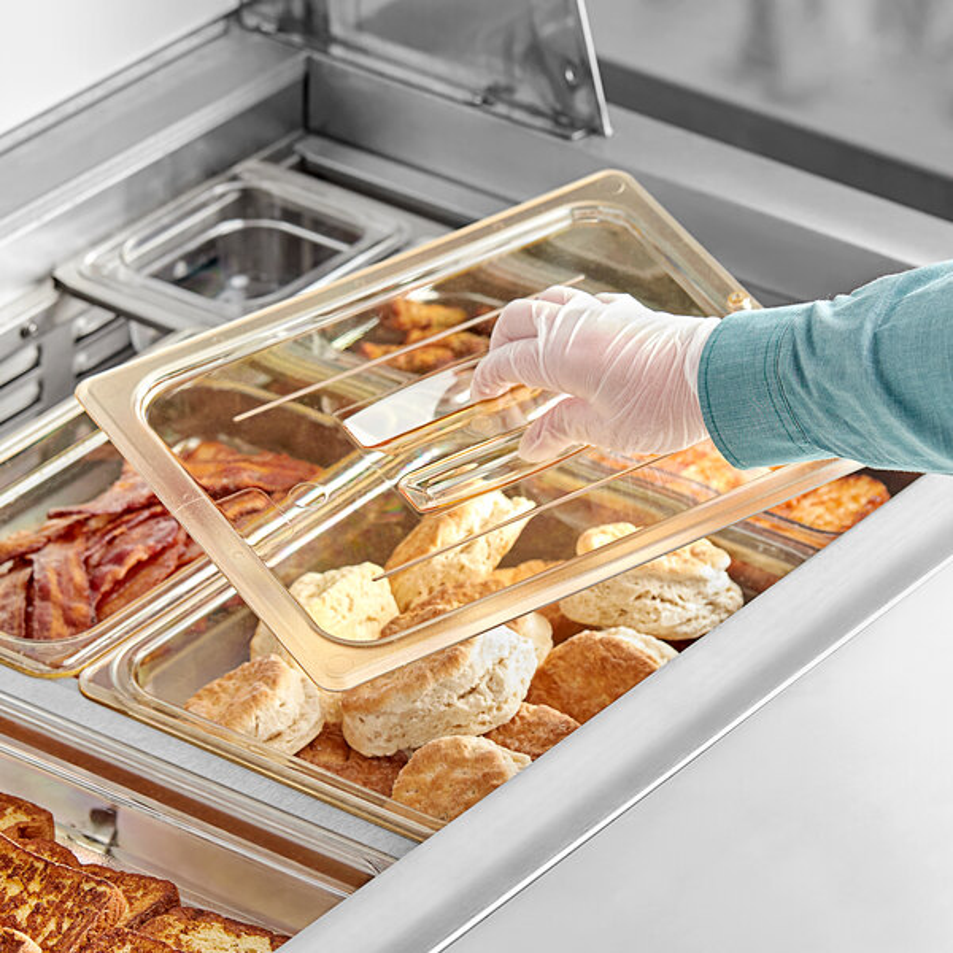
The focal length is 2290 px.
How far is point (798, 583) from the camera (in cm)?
120.6
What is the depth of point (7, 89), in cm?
152.0
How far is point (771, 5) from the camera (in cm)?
167.0
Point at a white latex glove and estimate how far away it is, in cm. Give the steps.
Location: (599, 370)
Opposite edges: (491, 348), (698, 396)
Apparent size = √((698 − 491)² + (396 − 348)²) = 212 px
Real size ≈ 11.3 cm
Distance from the camera = focal length × real size ÷ apparent size = 2290 × 11.3 ÷ 212 = 122.1 cm
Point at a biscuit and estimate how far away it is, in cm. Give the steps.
Location: (440, 694)
Opposite edges: (345, 733), (534, 658)
Apparent size = √((534 − 345)² + (733 − 658)²) = 203 px
Real size ≈ 10.7 cm
Distance from the camera = focal length × real size ÷ apparent size = 2290 × 10.7 ÷ 203 = 120.7 cm
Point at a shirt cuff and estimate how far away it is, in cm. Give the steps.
Location: (752, 389)
Opposite edges: (744, 312), (760, 464)
Apparent size = √((760 − 744)² + (464 − 312)²) = 153 px
Real size ≈ 7.7 cm
Distance from the camera = focal length × real size ÷ apparent size = 2290 × 7.7 ÷ 153 = 115.2 cm
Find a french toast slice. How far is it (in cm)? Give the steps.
Location: (210, 933)
Opposite edges: (143, 925), (285, 942)
Apparent size = √((285 − 143)² + (942 − 925)²) = 143 px
Real size ≈ 7.1 cm
Distance from the camera = focal length × real size ÷ apparent size = 2290 × 7.1 ÷ 143 = 113.7 cm
